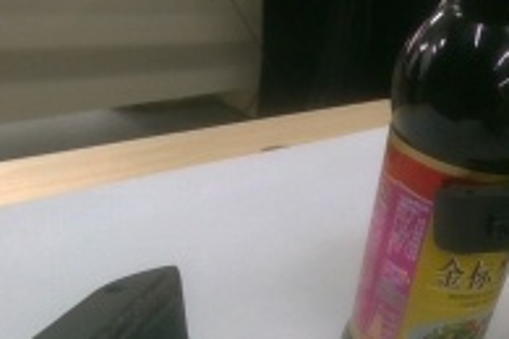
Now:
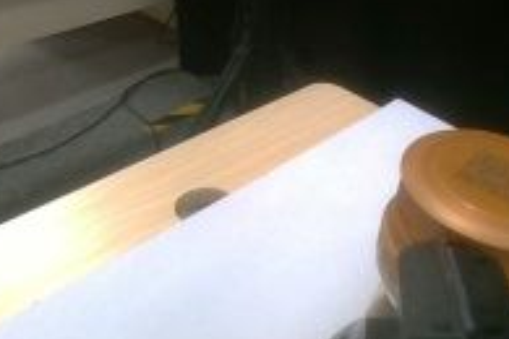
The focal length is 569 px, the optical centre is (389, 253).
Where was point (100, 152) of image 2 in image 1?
hidden
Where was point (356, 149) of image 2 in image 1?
hidden
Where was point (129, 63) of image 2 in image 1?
hidden
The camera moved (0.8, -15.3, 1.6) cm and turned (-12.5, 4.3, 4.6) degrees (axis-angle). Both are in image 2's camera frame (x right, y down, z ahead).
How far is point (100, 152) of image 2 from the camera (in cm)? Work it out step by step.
In image 1: hidden, so can't triangulate
Depth ≈ 148.3 cm
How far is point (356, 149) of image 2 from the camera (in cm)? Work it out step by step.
In image 1: hidden, so can't triangulate
Depth ≈ 53.1 cm
